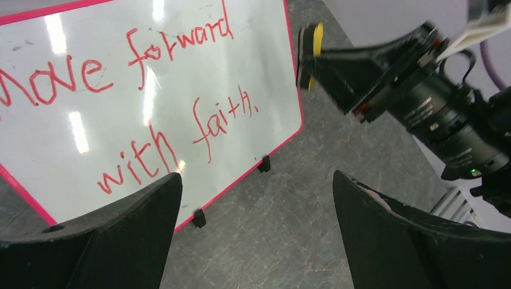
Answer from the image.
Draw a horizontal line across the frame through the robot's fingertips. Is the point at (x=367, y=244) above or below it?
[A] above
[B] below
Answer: B
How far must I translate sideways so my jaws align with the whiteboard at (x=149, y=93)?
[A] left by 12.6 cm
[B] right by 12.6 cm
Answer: A
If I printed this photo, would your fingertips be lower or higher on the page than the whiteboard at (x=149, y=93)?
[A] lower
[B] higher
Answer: A
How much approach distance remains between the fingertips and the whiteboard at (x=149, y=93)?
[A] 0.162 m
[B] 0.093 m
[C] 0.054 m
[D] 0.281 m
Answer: A
